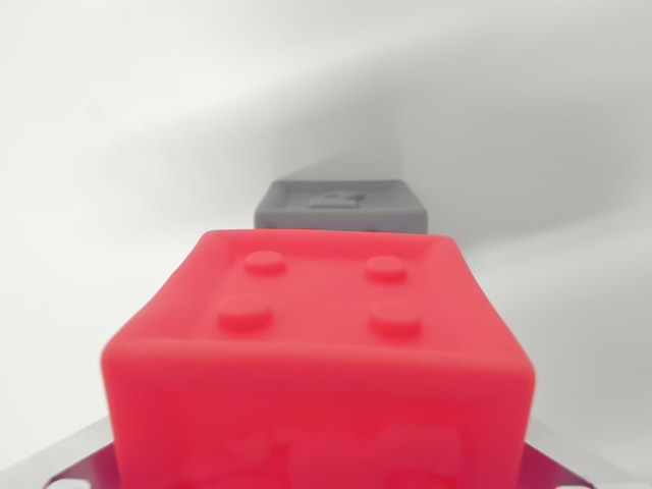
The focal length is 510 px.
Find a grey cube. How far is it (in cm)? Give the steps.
Location: (295, 204)
Opposite edges: (261, 201), (423, 207)
Apparent size = sqrt((423 - 261)^2 + (207 - 201)^2) = 162 px
Physical size ≈ 5.6 cm
Distance from the camera = focal length * physical size / apparent size = 510 * 5.6 / 162 = 17.6 cm
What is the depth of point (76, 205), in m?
0.218
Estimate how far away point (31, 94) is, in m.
0.205
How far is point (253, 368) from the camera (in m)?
0.068
